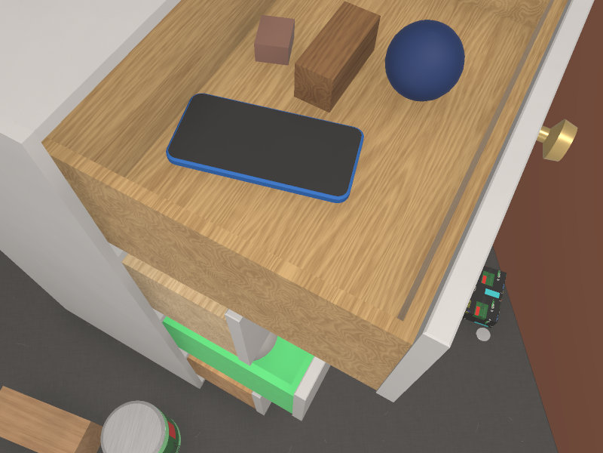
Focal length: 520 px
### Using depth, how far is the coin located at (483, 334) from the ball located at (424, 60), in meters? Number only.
0.520

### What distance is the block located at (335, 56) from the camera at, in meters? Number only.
0.407

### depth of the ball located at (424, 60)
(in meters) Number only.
0.386

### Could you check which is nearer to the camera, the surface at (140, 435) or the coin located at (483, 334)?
surface at (140, 435)

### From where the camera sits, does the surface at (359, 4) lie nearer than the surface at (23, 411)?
yep

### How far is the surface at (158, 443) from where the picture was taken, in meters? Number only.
0.601

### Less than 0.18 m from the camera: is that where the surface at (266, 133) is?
nope

